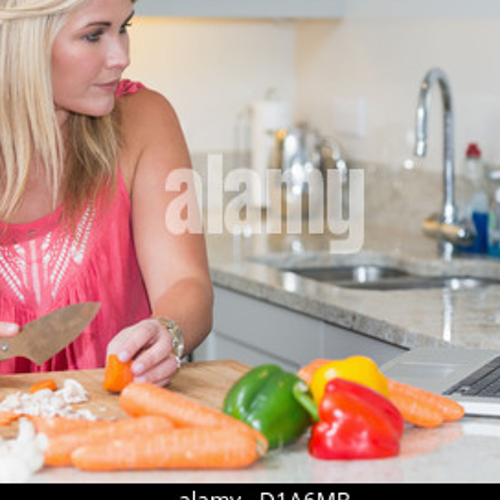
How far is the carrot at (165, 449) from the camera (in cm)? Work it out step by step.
Edges: (74, 450), (259, 448)
True span ≈ 16.9 cm
Span in pixels = √((259 − 74)² + (450 − 448)²) = 185 px
Focal length ≈ 1950 px
Distance = focal length × true span / span in pixels = 1950 × 16.9 / 185 = 178.1 cm
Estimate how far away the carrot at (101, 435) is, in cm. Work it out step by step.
Edges: (44, 457), (170, 421)
True span ≈ 12.2 cm
Span in pixels = √((170 − 44)² + (457 − 421)²) = 131 px
Distance = focal length × true span / span in pixels = 1950 × 12.2 / 131 = 181.6 cm
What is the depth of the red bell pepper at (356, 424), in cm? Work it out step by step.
Edges: (311, 429), (403, 429)
True span ≈ 8.6 cm
Span in pixels = 403 − 311 = 92 px
Distance = focal length × true span / span in pixels = 1950 × 8.6 / 92 = 182.3 cm
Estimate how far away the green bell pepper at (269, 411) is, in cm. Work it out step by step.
Edges: (239, 377), (306, 431)
True span ≈ 8.1 cm
Span in pixels = √((306 − 239)² + (431 − 377)²) = 86 px
Distance = focal length × true span / span in pixels = 1950 × 8.1 / 86 = 183.7 cm
